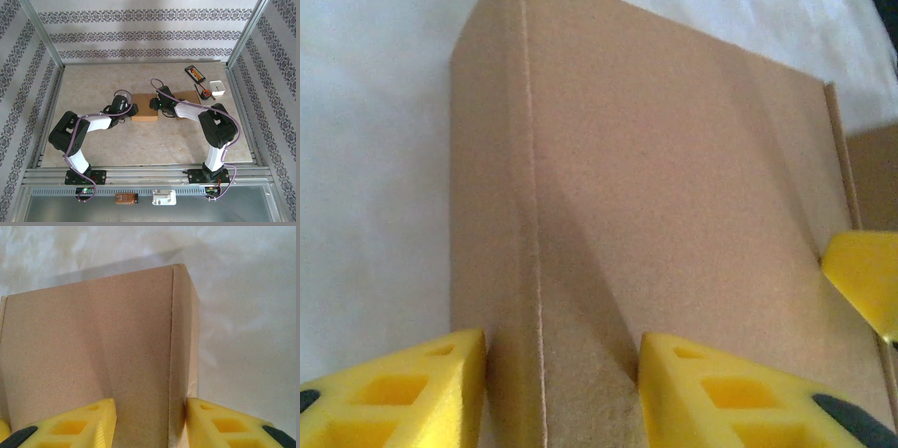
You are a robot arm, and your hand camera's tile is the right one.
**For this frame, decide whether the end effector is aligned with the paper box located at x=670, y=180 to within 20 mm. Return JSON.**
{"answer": false}

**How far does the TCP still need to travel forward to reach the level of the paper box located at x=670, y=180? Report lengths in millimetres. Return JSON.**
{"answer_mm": 34}

